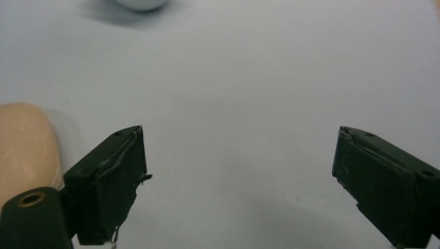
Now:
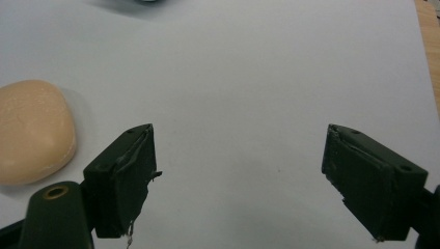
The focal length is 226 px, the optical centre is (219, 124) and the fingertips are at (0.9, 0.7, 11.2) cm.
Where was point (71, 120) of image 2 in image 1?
[55, 148]
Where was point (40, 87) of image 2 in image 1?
[22, 111]
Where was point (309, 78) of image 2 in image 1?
[319, 80]
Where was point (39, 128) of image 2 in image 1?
[16, 160]
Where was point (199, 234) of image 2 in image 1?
out of view
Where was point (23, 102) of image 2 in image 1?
[0, 130]
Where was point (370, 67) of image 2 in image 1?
[388, 68]
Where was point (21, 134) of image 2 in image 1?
out of view
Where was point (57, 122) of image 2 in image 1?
[38, 152]
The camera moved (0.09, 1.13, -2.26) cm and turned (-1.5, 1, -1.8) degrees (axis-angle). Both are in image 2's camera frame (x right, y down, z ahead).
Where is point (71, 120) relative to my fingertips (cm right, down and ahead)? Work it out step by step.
In image 1: (55, 148)
Lens distortion: small
Without the rotation = (55, 148) rotated by (1.5, -1, 1.8) degrees = (49, 137)
Disparity in x = 49 - 71 = -22 px
Pixels from centre = 49 - 219 = -170 px
Depth = (focal length * move right - pixels from centre * move ahead) / disparity = (226 * 0.09 - (-170) * (-2.26)) / (-22) = (20.34 - 384.2) / (-22) = -363.86 / (-22) = 16.5 cm
Right of the camera = (x - centre x) * depth / focal length = (71 - 219) * 16.5 / 226 = -10.8 cm
Down from the camera = (y - centre y) * depth / focal length = (120 - 124) * 16.5 / 226 = -0.3 cm
From the fingertips = (right, down, depth) - fingertips = (-10.8, -0.3, 16.5) - (0.9, 0.7, 11.2) = (-11.7, -1.0, 5.3) cm
Would closing now pinch that exact spot? no
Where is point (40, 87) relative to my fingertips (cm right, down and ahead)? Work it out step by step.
In image 1: (22, 111)
Lens distortion: small
Without the rotation = (22, 111) rotated by (1.5, -1, 1.8) degrees = (15, 98)
Disparity in x = 15 - 40 = -25 px
Pixels from centre = 15 - 219 = -204 px
Depth = (focal length * move right - pixels from centre * move ahead) / disparity = (226 * 0.09 - (-204) * (-2.26)) / (-25) = (20.34 - 461.04) / (-25) = -440.7 / (-25) = 17.6 cm
Right of the camera = (x - centre x) * depth / focal length = (40 - 219) * 17.6 / 226 = -13.9 cm
Down from the camera = (y - centre y) * depth / focal length = (87 - 124) * 17.6 / 226 = -2.9 cm
From the fingertips = (right, down, depth) - fingertips = (-13.9, -2.9, 17.6) - (0.9, 0.7, 11.2) = (-14.8, -3.6, 6.4) cm
Would closing now pinch that exact spot? no
